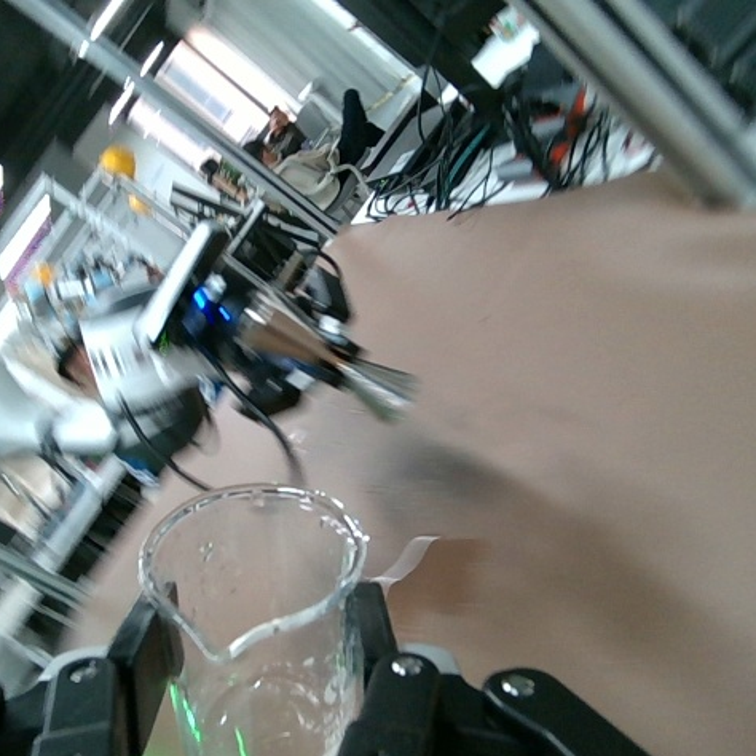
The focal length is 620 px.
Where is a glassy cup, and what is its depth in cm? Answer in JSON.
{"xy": [259, 562], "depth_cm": 16.4}
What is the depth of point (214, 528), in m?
0.16
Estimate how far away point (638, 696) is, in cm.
32.0
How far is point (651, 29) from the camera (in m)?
0.40
